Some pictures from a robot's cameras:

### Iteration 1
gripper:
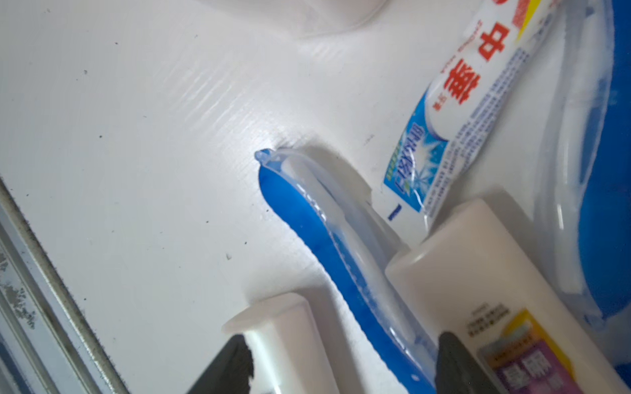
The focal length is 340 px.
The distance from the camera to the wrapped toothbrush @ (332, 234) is 5 in.
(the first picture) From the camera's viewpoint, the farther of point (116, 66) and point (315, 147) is point (116, 66).

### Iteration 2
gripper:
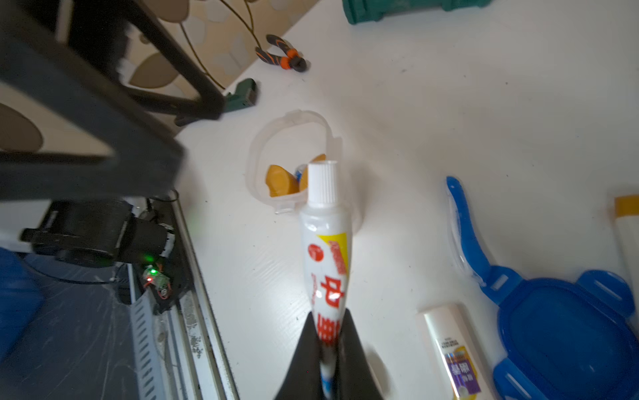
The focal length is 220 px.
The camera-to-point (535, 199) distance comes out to 9 in.

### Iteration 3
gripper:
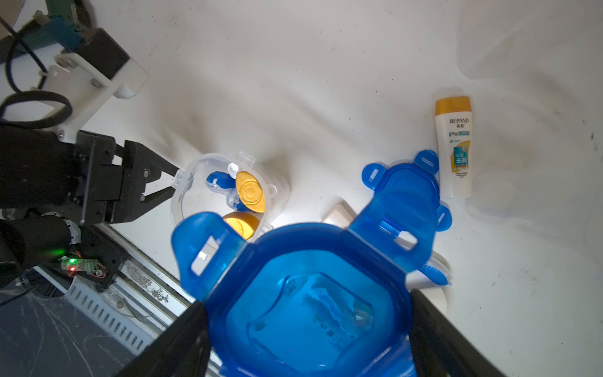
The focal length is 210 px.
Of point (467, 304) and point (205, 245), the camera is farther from point (467, 304).
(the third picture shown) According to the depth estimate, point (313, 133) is 12 in from the camera.
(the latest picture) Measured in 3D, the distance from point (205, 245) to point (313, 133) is 9 in.
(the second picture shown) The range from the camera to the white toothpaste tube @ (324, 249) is 3 in.
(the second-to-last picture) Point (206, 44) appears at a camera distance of 20 in.
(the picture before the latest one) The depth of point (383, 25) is 15 in.
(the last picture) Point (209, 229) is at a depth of 3 in.
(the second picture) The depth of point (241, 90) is 17 in.
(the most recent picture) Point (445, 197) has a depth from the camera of 11 in.
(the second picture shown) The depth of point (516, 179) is 9 in.
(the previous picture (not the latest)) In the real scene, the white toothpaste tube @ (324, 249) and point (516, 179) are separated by 10 in, point to point.
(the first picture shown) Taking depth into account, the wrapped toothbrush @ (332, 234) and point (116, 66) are 5 in apart.
